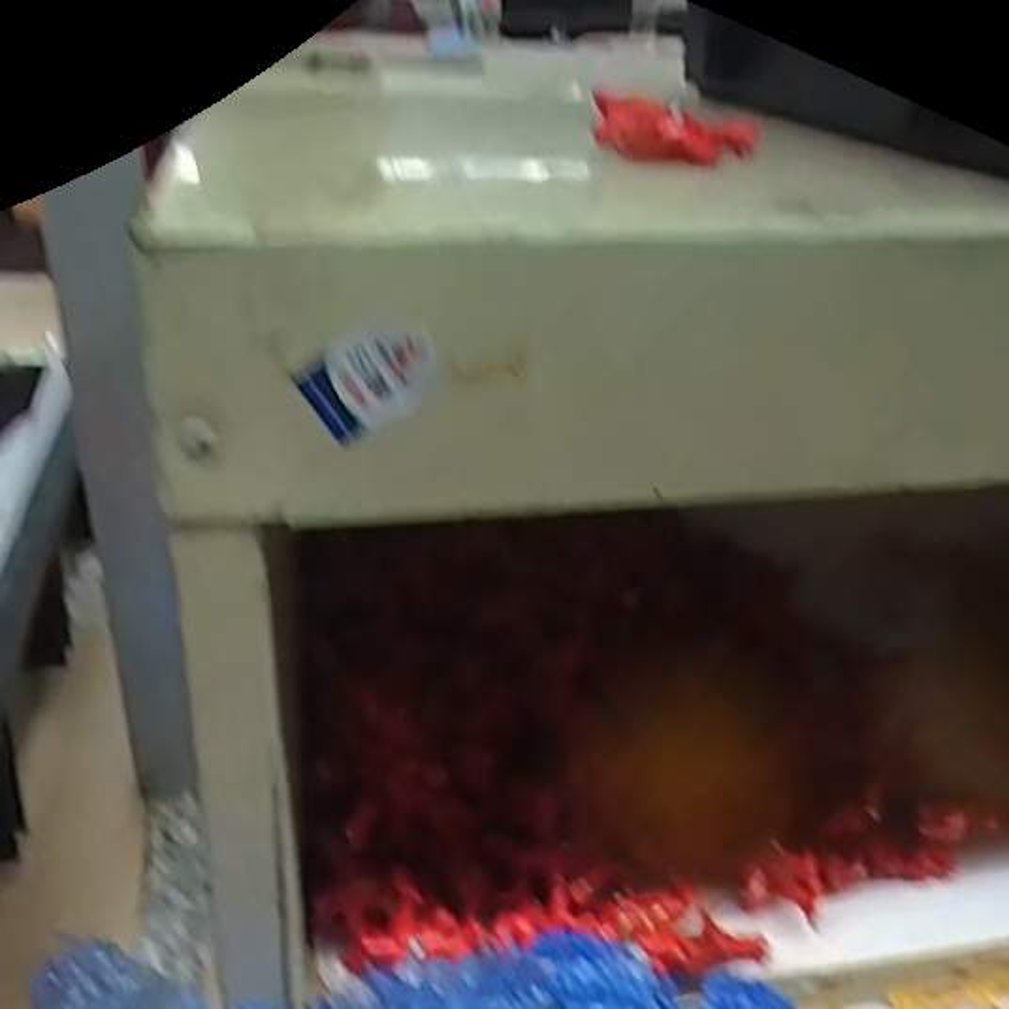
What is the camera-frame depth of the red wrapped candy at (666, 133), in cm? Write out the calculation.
Edge pixels: (595, 121), (755, 147)
Real size across the line of sight ≈ 4.6 cm
Size in the image = √((755 - 595)² + (147 - 121)²) = 162 px
Focal length ≈ 1050 px
Distance from the camera = focal length × real size / size in the image = 1050 × 4.6 / 162 = 29.8 cm
